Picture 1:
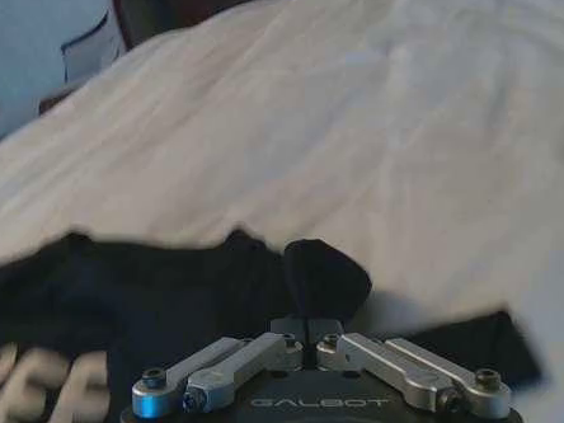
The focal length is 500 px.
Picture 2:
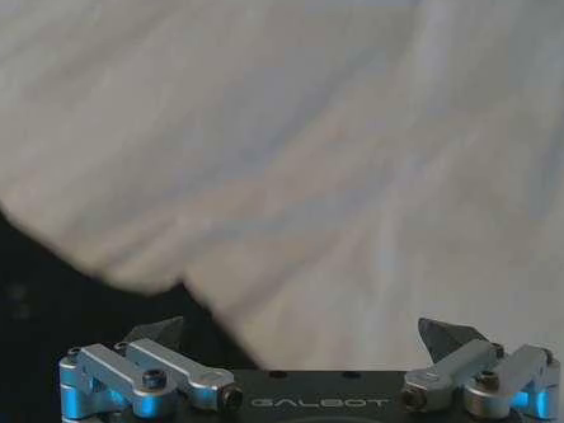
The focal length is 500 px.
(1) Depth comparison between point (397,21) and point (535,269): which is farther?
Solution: Point (397,21).
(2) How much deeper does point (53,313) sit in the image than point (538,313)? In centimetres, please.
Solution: Around 5.6 cm.
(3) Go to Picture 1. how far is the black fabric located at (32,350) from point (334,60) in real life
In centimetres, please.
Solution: Around 48.8 cm.
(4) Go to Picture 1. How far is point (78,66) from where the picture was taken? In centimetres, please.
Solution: Around 373.6 cm.
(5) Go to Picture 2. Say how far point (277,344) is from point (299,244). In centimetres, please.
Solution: Around 7.1 cm.
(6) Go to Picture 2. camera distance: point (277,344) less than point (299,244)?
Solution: Yep.
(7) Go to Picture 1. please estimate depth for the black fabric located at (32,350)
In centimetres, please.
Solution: Around 31.2 cm.
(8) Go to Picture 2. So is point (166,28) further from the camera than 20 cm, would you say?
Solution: Yep.
